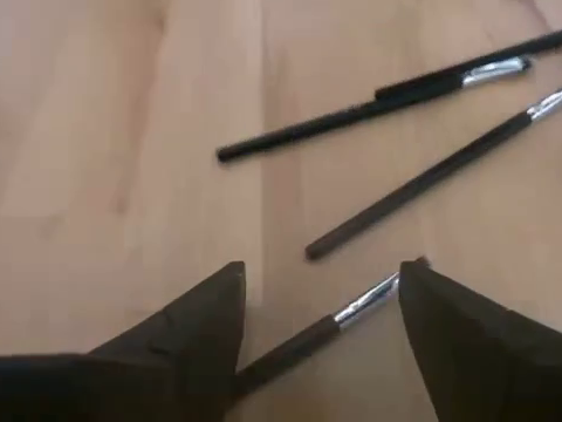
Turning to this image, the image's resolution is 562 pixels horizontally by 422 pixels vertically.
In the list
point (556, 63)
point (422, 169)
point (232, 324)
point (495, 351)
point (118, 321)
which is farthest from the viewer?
point (556, 63)

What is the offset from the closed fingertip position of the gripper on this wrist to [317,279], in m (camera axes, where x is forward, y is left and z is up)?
(0.013, 0.001, -0.003)

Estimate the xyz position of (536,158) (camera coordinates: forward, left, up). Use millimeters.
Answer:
(143, -99, 20)

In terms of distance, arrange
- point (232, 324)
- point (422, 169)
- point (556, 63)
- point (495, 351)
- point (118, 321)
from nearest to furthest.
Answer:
point (495, 351) → point (232, 324) → point (118, 321) → point (422, 169) → point (556, 63)

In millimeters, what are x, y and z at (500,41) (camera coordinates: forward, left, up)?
(176, -104, 80)

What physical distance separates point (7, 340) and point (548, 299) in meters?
0.167

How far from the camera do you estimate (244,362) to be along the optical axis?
110 millimetres

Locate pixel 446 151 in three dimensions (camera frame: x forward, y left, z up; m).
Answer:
(0.145, -0.064, 0.023)

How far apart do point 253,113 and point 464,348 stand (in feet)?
0.383

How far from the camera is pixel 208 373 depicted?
72 millimetres

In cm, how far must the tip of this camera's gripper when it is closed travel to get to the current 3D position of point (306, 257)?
1.8

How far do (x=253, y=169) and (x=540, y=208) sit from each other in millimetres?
105

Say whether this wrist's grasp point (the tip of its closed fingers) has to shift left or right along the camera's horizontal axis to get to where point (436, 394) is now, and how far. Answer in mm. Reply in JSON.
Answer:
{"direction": "right", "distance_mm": 23}

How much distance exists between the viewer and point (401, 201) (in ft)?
0.438

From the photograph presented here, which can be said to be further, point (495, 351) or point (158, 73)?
point (158, 73)

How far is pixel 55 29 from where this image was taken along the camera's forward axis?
18.5 cm

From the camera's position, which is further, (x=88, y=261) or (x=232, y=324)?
(x=88, y=261)

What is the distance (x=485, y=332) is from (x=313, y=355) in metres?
0.055

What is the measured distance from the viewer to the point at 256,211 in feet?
0.440

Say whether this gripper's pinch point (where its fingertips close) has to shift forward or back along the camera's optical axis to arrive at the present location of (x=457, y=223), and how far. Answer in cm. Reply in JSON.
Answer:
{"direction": "forward", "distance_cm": 2.2}

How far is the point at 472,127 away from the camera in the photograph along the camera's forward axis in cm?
15.1

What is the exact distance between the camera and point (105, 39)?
181 millimetres

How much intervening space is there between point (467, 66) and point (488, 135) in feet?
0.130

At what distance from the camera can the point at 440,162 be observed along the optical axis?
0.141 meters

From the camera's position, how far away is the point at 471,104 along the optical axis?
157 millimetres

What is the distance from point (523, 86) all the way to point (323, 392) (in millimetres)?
152

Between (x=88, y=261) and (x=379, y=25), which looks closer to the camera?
(x=88, y=261)
